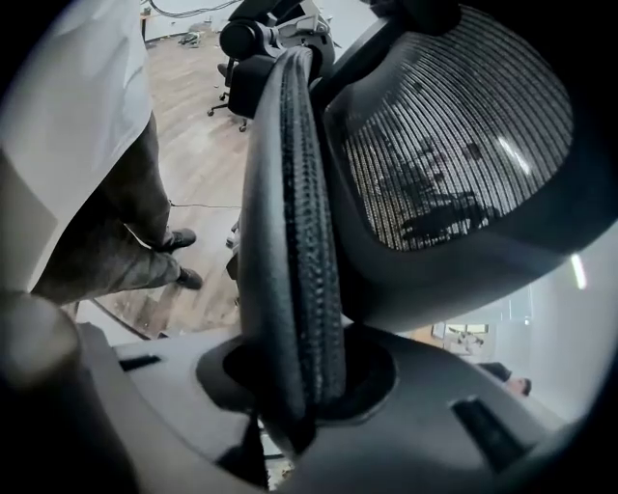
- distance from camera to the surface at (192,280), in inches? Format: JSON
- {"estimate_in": 29.1}
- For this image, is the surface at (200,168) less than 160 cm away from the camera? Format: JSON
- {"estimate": true}
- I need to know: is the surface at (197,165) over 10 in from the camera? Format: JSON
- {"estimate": true}
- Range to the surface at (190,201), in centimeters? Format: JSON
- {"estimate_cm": 85.9}
